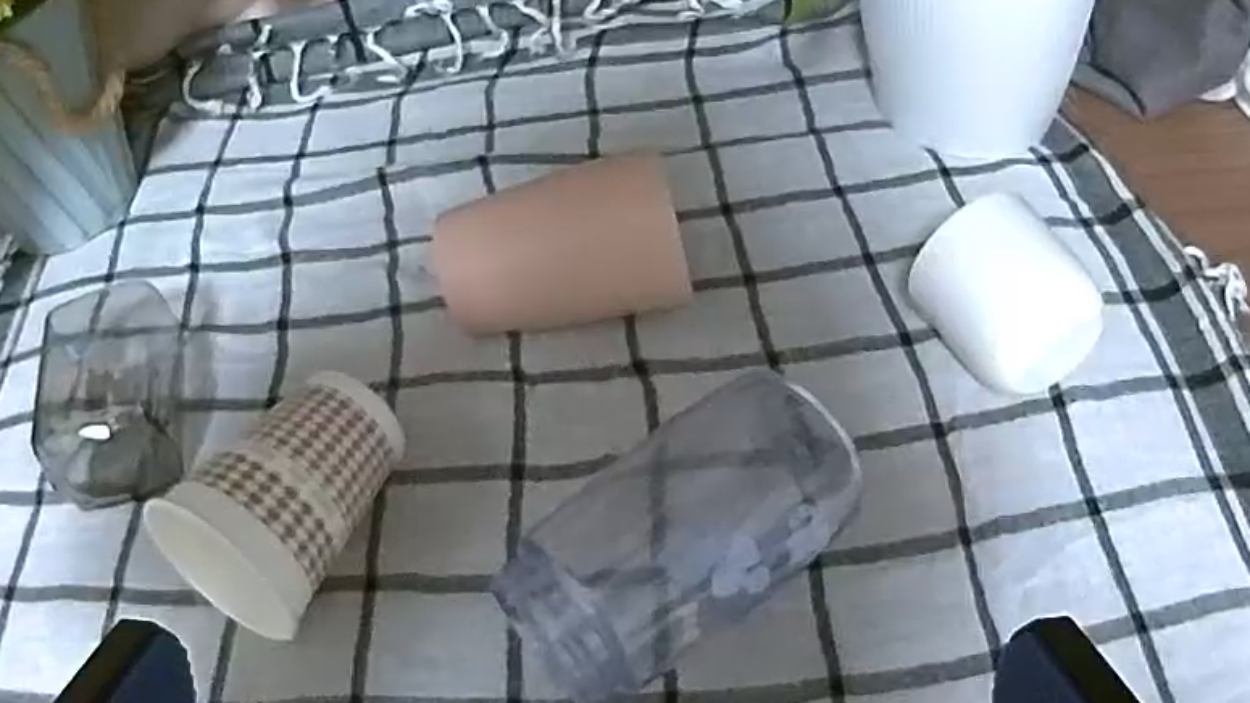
If a horizontal line sweeps down the photo from its top edge, which would it touch first, the tan cup at x=579, y=244 or the patterned paper cup at x=266, y=513? the tan cup
Drawing a vertical line through the patterned paper cup at x=266, y=513, how many of the small white cup at x=1010, y=302 and the patterned paper cup at x=266, y=513 lie strictly to its right in the picture: one or none? one
If a scanner read this picture from top to bottom, which of the patterned paper cup at x=266, y=513 or the tan cup at x=579, y=244 would get scanned first? the tan cup
With the camera turned upside down around its lens axis, which side of the small white cup at x=1010, y=302 would the patterned paper cup at x=266, y=513 be on, left or right? right
